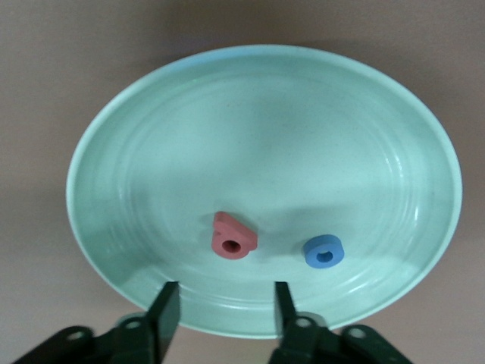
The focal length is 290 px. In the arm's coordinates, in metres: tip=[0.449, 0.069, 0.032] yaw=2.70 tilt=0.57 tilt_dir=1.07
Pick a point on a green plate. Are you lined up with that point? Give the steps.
Green plate: at (297, 140)
Going straight down, the gripper lands at: (229, 256)
Gap right in the picture ≈ 0.037 m
Gap up in the picture ≈ 0.078 m
Picture right, in the arm's axes = (cos(yaw), sin(yaw)) = (cos(2.70), sin(2.70)) = (-0.904, 0.427)
Picture up, in the arm's axes = (-sin(yaw), cos(yaw)) = (-0.427, -0.904)
Move = gap right × picture right + gap up × picture up = 0.037 × (-0.904, 0.427) + 0.078 × (-0.427, -0.904) = (-0.067, -0.055) m
Goal = tip + move = (0.449, 0.069) + (-0.067, -0.055) = (0.382, 0.014) m
Distance to move = √((-0.067)² + (-0.055)²) = 0.087 m
Lined up (within 0.02 m)? 0.087 ≥ 0.02, so no
